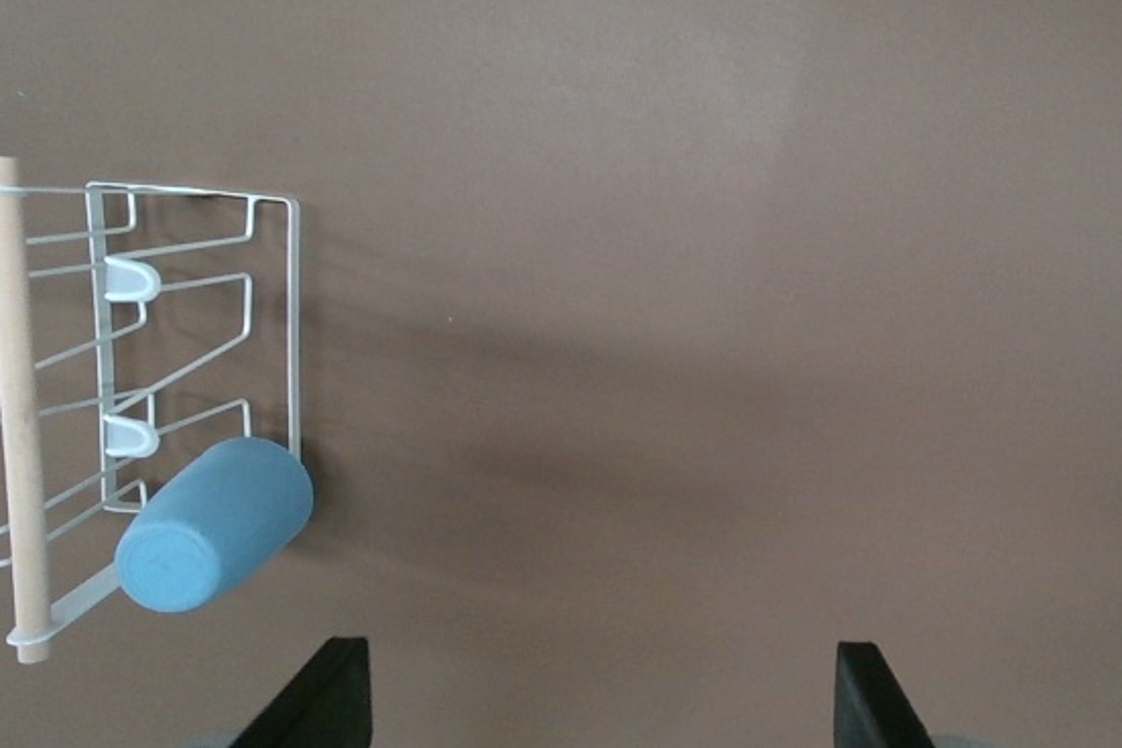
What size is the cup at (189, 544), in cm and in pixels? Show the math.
Actual size ≈ 12.6 cm
Edges: (128, 596), (295, 457)
Size in pixels = √((295 - 128)² + (596 - 457)²) = 217 px
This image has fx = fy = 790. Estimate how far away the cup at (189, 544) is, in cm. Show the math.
Depth = focal length × actual size / size in pixels = 790 × 12.6 / 217 = 45.9 cm
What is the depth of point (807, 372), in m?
0.547
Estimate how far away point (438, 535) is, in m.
0.567
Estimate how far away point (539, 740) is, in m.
0.605
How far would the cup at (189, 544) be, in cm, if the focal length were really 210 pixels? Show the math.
Depth = focal length × actual size / size in pixels = 210 × 12.6 / 217 = 12.2 cm
